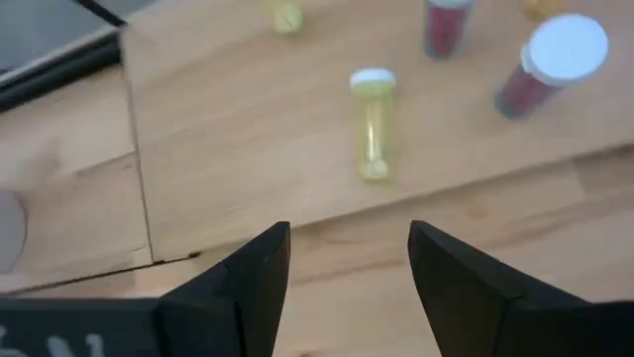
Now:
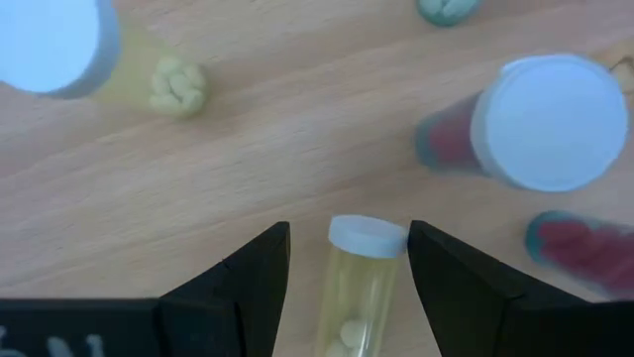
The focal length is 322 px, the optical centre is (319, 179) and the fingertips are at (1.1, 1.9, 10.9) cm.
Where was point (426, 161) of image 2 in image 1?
[428, 46]
